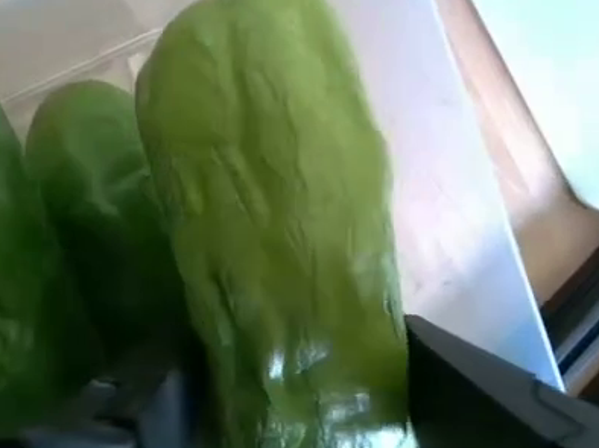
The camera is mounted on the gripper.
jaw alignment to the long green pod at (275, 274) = Left 0.8 cm, then up 2.5 cm.
